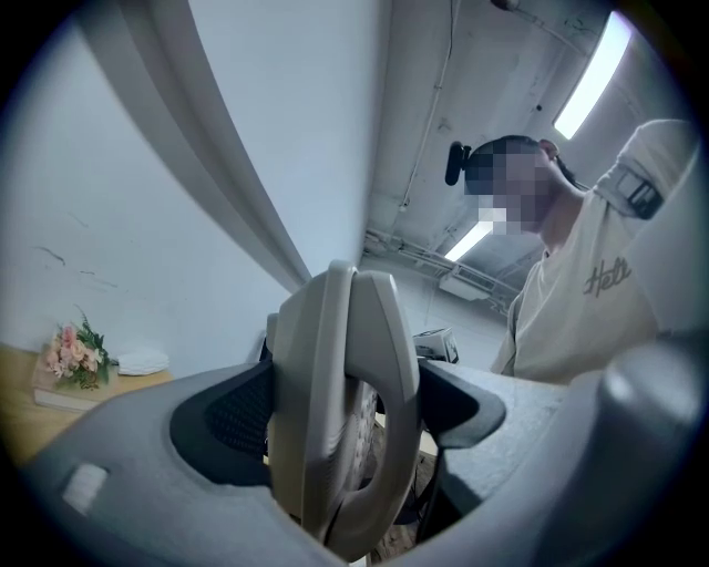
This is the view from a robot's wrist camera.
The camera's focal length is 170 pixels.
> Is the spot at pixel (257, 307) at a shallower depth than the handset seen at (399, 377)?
No
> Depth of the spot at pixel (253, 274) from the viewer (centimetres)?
83.5 centimetres
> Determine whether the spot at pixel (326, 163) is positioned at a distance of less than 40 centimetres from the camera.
No
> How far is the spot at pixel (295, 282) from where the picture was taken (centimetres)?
137.5 centimetres
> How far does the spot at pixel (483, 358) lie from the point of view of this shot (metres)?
2.999 metres
